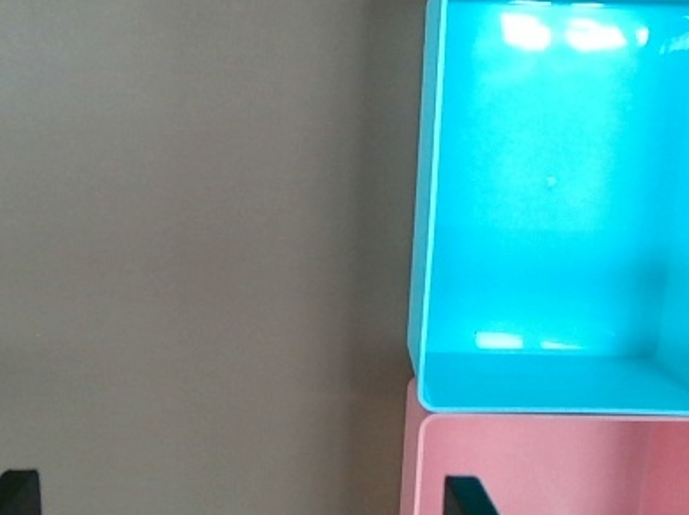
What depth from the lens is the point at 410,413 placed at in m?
0.598

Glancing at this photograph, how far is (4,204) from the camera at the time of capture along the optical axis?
1.794 ft

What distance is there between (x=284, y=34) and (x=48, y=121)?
0.203 m

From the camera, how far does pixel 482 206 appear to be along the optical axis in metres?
0.583

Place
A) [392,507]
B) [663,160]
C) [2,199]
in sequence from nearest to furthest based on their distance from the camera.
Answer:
1. [2,199]
2. [663,160]
3. [392,507]

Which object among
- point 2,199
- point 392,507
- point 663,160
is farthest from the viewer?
point 392,507

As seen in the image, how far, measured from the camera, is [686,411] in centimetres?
51.7

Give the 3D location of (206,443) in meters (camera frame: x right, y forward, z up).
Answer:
(-0.123, 0.603, -0.164)

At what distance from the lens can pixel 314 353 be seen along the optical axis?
0.595m

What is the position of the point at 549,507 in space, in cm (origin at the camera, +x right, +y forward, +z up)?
(18.4, 63.7, -22.5)

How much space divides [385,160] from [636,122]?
210mm

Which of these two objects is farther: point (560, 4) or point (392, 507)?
point (392, 507)

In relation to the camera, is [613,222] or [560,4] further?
[613,222]

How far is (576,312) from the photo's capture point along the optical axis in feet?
1.995

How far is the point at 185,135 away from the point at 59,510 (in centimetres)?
35.7

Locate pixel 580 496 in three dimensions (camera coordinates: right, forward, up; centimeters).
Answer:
(21.1, 63.7, -21.5)

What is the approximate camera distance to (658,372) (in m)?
0.592

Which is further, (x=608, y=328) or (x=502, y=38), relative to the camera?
(x=608, y=328)

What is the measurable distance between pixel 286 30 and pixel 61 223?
0.244 meters

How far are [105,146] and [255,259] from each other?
15.5cm

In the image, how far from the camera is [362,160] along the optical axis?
56.5cm

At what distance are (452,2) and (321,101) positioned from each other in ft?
0.427

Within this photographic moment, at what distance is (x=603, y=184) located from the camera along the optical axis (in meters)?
0.587
